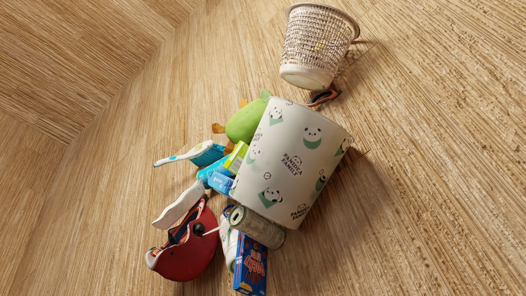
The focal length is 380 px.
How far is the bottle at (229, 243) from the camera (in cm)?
101.1
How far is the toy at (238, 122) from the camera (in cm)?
124.9
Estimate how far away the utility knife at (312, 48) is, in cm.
129.6
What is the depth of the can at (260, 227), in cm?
90.1
